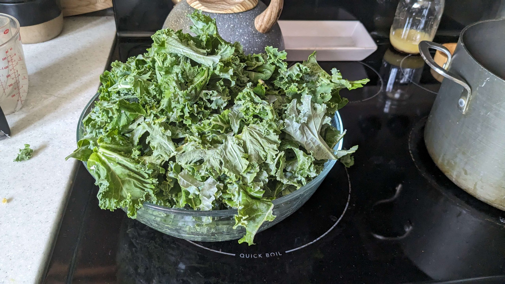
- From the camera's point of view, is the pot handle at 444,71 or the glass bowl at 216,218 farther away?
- That's the pot handle.
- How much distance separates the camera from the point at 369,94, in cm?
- Around 73.7 cm.
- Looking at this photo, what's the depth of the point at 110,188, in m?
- 0.408 m from the camera.
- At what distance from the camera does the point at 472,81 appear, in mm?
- Maybe 516 mm.
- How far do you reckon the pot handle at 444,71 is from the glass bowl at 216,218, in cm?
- Close to 30.3 cm.
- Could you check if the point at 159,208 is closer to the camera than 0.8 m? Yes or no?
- yes
